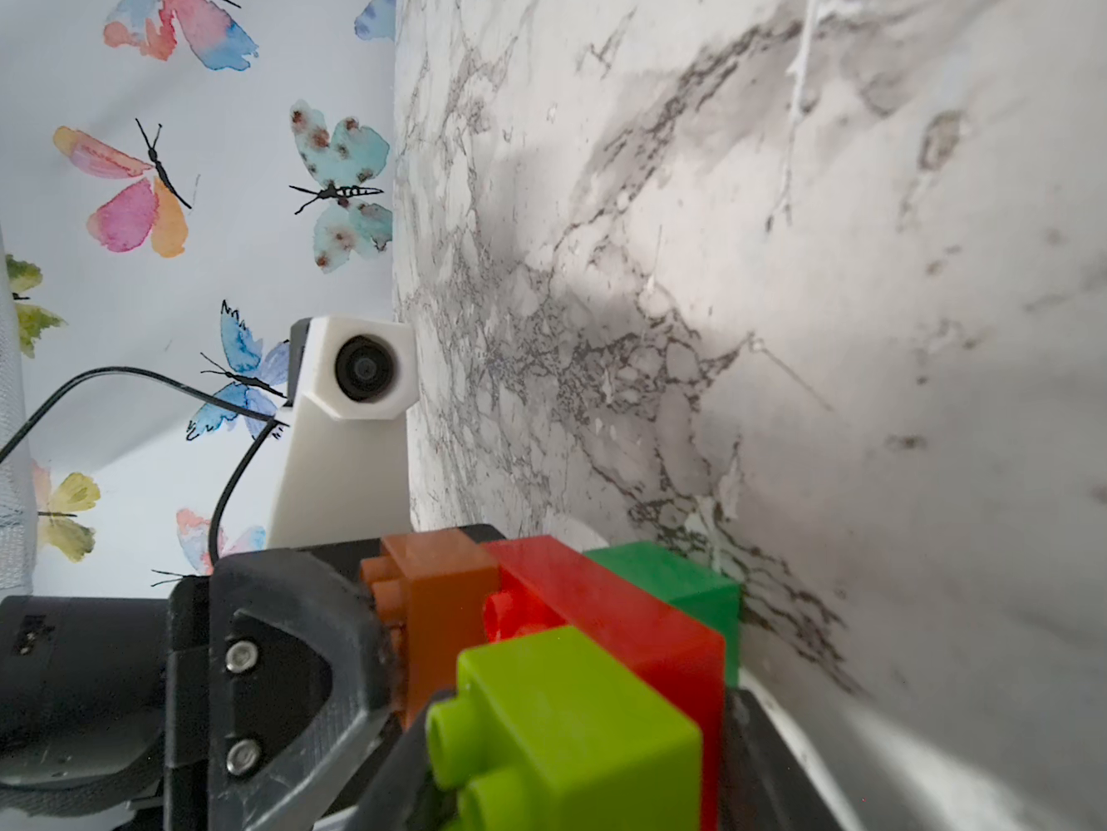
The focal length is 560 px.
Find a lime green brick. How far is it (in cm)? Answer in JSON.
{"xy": [568, 755], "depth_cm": 6.0}
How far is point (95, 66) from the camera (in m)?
0.503
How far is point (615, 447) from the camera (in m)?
0.155
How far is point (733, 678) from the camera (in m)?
0.111
